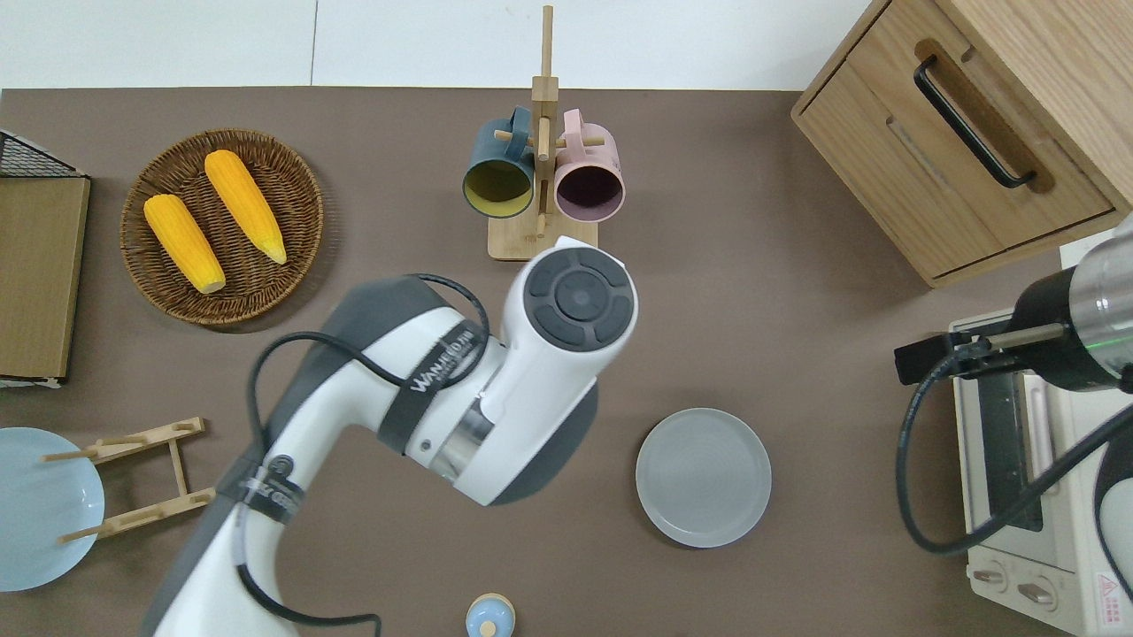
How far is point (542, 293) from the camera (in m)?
0.357
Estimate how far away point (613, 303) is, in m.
0.364
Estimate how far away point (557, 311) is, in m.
0.356
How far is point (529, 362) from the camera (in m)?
0.359
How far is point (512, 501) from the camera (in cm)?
38.9
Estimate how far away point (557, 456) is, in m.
0.385
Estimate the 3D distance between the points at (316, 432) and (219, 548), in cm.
7.6
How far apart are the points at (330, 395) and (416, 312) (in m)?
0.071
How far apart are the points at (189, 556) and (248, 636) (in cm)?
5.4
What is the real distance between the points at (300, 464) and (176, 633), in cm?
9.6
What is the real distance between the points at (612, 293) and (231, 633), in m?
0.268
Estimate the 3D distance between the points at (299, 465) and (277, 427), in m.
0.026
